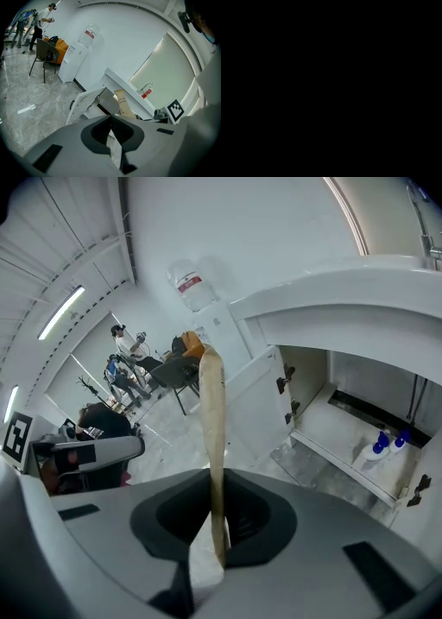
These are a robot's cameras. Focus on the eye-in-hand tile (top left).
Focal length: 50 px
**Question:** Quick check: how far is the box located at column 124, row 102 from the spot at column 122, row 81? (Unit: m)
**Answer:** 0.22 meters

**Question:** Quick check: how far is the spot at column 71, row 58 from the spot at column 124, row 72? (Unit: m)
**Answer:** 0.99 meters

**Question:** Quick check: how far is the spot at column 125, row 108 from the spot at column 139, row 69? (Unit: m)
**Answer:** 0.98 meters

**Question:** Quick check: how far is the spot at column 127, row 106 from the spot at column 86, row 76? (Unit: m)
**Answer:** 1.09 meters

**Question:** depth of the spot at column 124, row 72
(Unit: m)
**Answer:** 0.84 meters

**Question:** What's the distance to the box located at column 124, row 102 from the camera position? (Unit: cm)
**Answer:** 19 centimeters

